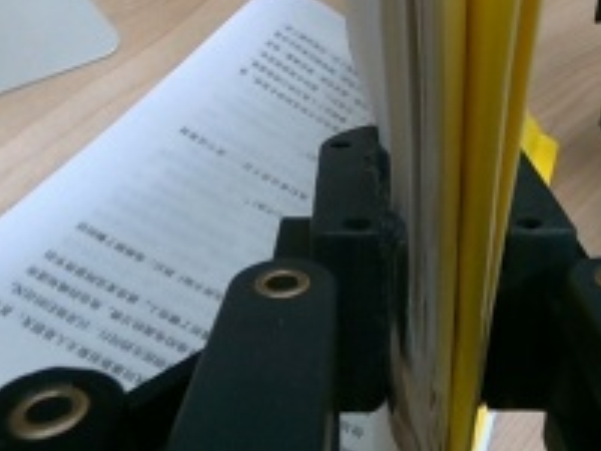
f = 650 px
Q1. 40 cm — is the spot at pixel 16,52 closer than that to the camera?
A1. Yes

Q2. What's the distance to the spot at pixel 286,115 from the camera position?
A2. Approx. 26.1 cm

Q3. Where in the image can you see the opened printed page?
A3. 169,211

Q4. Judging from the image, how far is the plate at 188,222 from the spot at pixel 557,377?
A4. Not in frame

